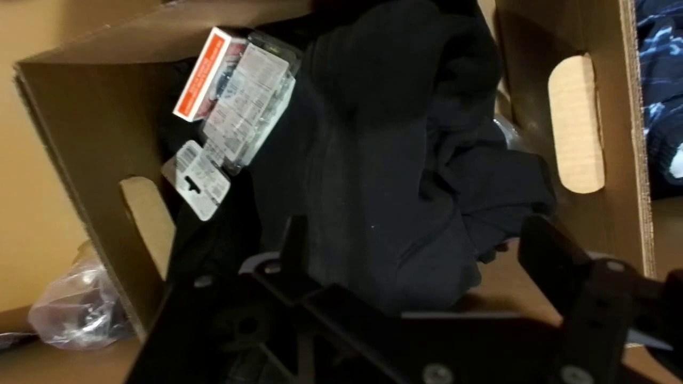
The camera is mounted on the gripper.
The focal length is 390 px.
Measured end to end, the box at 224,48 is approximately 4 in.
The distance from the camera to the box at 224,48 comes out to 14 in.
